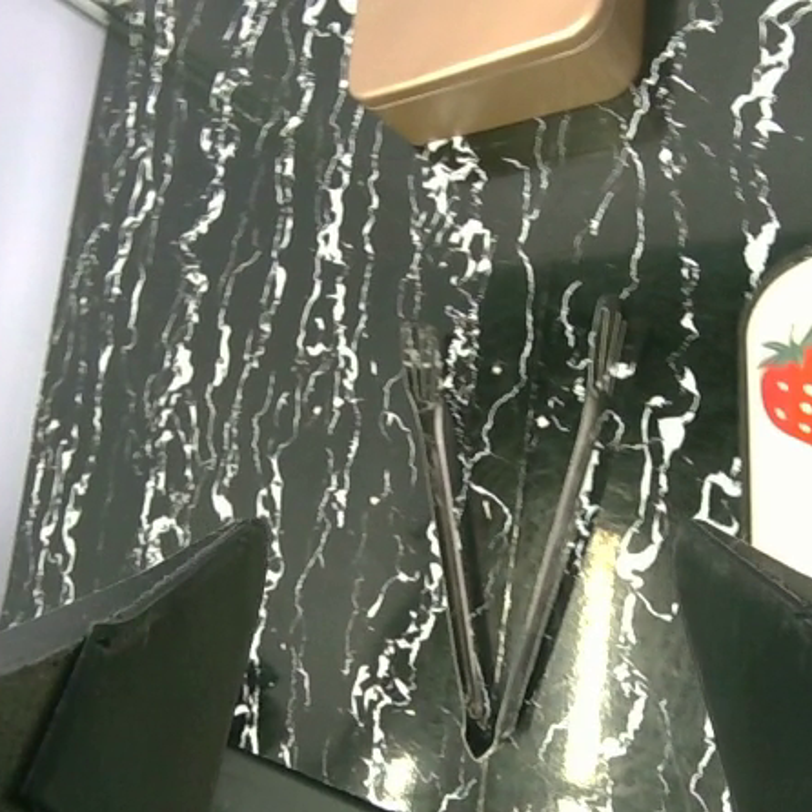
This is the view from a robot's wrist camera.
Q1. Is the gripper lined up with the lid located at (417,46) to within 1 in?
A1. no

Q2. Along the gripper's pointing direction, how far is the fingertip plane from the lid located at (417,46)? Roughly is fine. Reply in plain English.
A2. Something like 16 in.

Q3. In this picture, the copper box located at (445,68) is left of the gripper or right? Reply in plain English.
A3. Looks like left.

